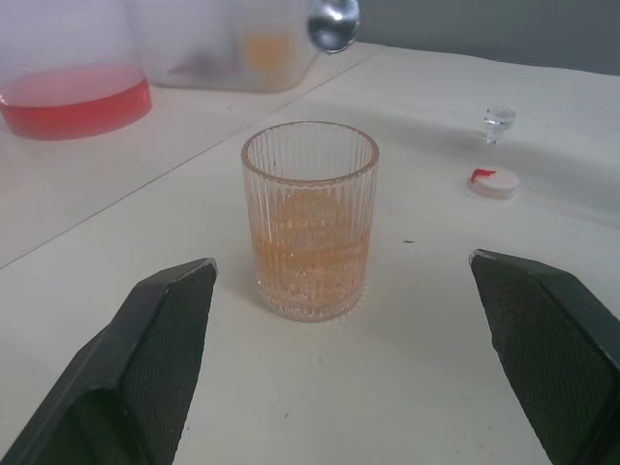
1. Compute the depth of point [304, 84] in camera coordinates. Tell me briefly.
It's 54.8 cm away.
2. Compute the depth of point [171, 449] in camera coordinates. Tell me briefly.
It's 7.1 cm away.
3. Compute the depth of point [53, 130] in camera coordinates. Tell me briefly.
It's 40.3 cm away.
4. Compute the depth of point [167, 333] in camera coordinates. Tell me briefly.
It's 6.9 cm away.
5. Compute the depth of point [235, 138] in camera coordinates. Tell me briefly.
It's 41.7 cm away.
